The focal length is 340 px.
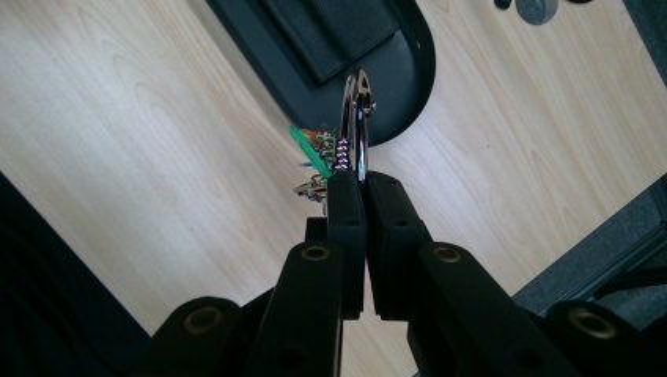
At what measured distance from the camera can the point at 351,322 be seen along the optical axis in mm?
357

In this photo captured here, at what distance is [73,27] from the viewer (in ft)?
0.965

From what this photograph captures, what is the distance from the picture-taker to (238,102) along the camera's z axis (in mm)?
319

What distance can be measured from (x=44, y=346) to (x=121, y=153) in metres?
0.232

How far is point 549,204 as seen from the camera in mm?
378

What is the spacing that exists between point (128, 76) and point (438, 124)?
297mm

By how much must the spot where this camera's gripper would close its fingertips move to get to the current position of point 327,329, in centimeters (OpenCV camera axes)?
(-1.0, 1.5, -6.0)

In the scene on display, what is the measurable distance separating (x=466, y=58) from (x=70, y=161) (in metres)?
0.390

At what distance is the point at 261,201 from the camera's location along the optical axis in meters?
0.331

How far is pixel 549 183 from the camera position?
1.232ft

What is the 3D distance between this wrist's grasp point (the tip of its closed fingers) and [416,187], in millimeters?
253

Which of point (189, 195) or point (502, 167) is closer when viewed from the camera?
point (189, 195)

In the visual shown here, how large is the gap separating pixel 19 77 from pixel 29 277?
0.638 ft

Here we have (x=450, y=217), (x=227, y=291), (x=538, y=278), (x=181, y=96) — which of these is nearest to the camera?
(x=181, y=96)

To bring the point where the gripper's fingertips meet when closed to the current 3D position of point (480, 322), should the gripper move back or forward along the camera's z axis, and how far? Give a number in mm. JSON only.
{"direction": "back", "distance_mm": 59}

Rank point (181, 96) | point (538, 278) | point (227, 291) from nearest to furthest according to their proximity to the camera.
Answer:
point (181, 96) → point (227, 291) → point (538, 278)

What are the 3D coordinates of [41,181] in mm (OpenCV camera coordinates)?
(-258, -6, 301)

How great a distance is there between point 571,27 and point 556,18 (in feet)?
0.069

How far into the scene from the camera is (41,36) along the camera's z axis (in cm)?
29.2

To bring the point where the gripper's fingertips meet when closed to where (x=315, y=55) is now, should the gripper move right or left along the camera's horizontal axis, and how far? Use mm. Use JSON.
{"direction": "left", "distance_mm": 24}

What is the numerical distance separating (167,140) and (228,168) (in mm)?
60

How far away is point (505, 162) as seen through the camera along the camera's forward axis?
1.199 feet

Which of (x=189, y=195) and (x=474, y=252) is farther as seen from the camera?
(x=474, y=252)

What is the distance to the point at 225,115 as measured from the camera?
1.046 ft

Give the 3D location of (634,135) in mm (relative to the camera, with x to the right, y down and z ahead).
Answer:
(343, -60, 386)

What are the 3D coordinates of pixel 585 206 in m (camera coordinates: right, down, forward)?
(0.287, 0.021, 0.385)

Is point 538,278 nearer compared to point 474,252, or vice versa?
point 474,252
